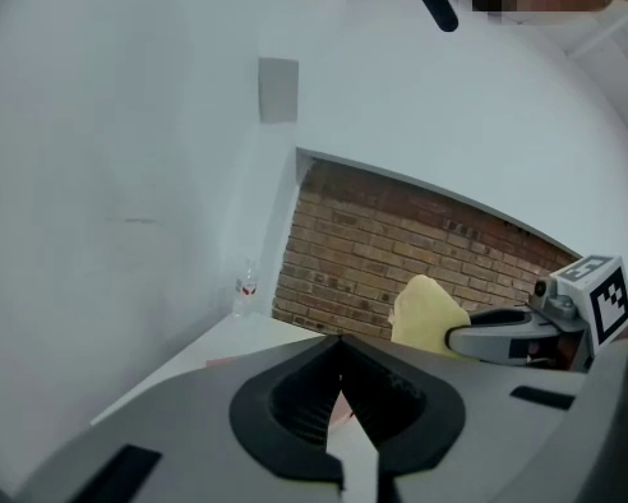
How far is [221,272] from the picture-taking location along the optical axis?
705 millimetres

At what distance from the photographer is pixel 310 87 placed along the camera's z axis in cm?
61.8

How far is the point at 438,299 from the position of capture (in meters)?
0.167

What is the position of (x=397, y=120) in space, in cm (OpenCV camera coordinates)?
(30.5, -49.6, 59.6)

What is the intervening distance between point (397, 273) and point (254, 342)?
0.645m

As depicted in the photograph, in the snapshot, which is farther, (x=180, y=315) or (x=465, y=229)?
(x=465, y=229)

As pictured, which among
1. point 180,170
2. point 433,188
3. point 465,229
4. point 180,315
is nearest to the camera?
point 180,170

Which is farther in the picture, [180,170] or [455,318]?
[180,170]

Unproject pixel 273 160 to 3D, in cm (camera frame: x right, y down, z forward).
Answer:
(-14.9, -32.5, 65.0)

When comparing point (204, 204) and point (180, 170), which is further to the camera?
point (204, 204)

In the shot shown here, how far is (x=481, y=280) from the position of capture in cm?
75.9

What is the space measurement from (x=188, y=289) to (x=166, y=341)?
168mm

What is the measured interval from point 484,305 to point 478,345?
3.286 feet

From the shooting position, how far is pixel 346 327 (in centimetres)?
88.3

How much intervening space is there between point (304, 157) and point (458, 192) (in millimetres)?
651

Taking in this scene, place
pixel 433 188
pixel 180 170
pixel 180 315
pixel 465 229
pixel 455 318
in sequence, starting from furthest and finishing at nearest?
pixel 465 229
pixel 433 188
pixel 180 315
pixel 180 170
pixel 455 318

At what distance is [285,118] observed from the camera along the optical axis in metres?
0.611

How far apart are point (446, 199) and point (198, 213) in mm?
976

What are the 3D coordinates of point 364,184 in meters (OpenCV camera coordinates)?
(0.219, -0.298, 0.803)

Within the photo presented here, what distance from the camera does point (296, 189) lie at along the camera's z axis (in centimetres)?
83.1

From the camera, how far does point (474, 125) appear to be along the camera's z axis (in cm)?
53.9

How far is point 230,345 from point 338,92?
3.115ft

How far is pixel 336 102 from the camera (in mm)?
620
